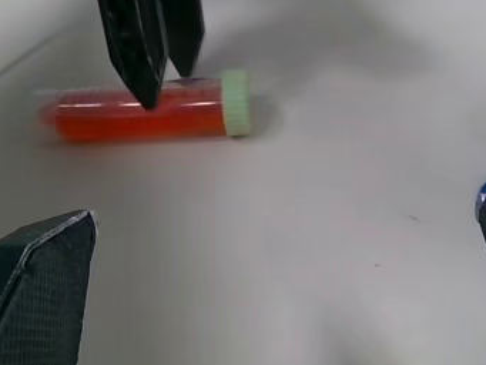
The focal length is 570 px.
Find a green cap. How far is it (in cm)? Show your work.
Position in the image: (235, 84)
Edge pixels: (235, 70), (235, 136)
Size in pixels = 136 - 70 = 66 px
Physical size ~ 3.3 cm
Distance = focal length * physical size / size in pixels = 570 * 3.3 / 66 = 28.5 cm
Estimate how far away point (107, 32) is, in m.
0.25
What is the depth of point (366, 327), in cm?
20.7
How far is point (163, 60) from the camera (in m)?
0.26
